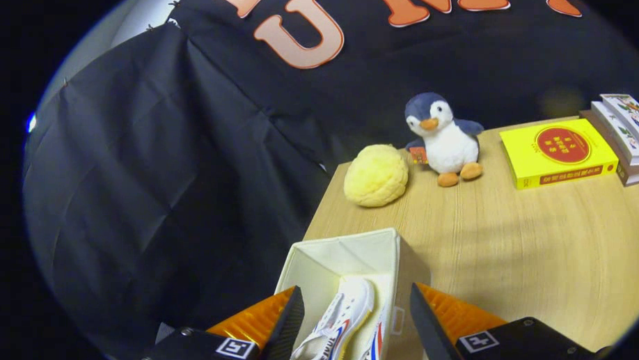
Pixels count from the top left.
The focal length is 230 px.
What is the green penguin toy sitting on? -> The penguin toy is dark blue-grey and white, not green, and it's sitting on a light wooden table.
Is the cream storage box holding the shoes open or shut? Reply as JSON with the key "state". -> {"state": "open"}
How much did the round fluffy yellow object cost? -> I can't tell from the photo how much it cost.
I'd like to know the distance between the open cream fabric storage box at 379,253 and the yellow bun-shaped plush at 376,175. Use cm. -> 24.6
